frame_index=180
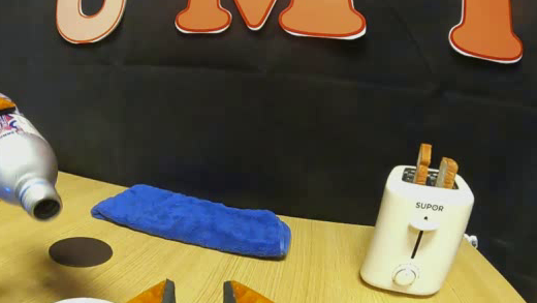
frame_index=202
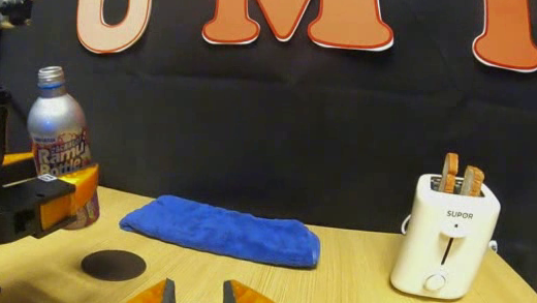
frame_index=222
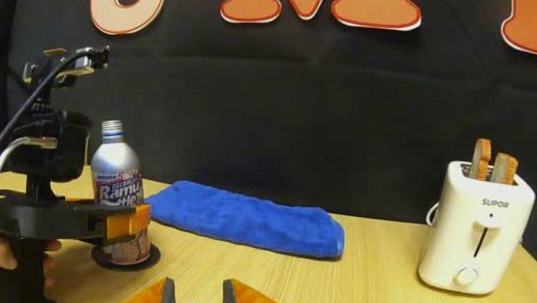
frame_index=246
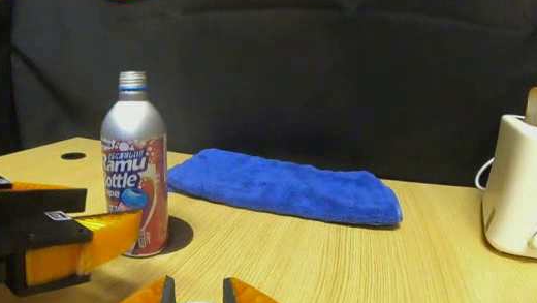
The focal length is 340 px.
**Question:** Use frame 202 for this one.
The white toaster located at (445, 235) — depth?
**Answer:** 14.0 inches

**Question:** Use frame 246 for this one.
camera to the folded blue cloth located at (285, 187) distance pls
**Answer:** 19.2 inches

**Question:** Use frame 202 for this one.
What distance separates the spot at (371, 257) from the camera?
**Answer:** 20.9 inches

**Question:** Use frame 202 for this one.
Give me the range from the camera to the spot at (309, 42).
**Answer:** 22.3 inches

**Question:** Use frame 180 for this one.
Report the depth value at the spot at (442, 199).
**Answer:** 13.5 inches

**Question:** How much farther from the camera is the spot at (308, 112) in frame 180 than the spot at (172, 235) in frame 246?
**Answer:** 8.7 inches

